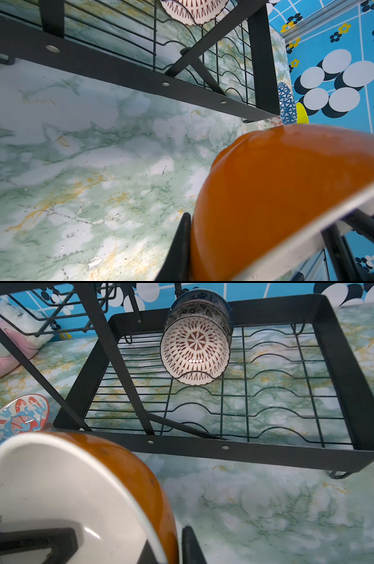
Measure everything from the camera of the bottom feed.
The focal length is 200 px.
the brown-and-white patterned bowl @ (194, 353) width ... 111 mm.
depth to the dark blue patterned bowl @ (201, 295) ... 314 mm.
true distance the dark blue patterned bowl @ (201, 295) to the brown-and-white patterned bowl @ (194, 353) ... 83 mm.
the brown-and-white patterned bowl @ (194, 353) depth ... 342 mm.
